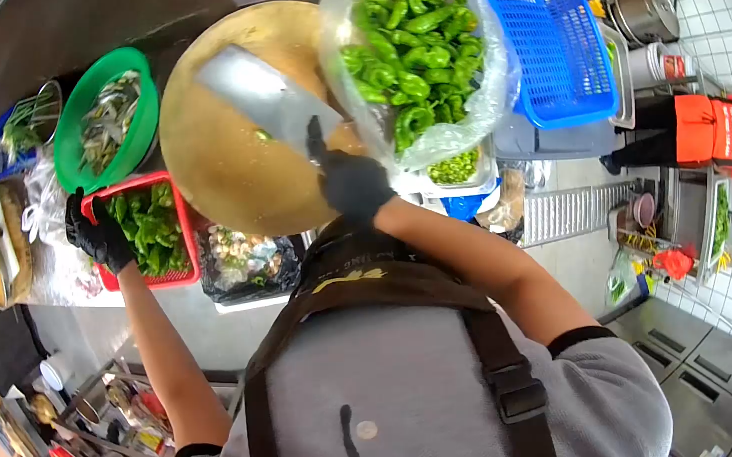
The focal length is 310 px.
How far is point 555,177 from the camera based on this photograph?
5.239ft

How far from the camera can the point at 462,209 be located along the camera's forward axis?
111.7 cm

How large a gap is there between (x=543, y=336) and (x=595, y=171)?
6.754ft

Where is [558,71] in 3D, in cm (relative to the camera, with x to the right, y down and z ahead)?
(47.6, -38.8, 57.9)

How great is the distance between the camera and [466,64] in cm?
42.9

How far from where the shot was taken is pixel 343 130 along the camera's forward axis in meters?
0.499

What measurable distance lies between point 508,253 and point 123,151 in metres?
0.641

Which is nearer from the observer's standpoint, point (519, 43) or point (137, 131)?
point (137, 131)

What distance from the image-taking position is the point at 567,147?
0.656 meters

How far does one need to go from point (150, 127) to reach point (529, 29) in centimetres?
87.7

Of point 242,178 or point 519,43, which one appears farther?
point 519,43

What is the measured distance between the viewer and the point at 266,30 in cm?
44.9

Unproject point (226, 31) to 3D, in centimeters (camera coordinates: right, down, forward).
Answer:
(-25.7, -36.0, 43.6)

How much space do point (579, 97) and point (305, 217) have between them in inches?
28.39

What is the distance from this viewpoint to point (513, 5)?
0.526 meters

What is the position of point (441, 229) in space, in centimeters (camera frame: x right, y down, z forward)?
(9.3, 0.1, 37.1)

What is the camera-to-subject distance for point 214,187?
492mm

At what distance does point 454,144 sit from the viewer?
16.91 inches

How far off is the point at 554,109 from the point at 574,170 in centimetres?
139.3

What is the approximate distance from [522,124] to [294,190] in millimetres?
525
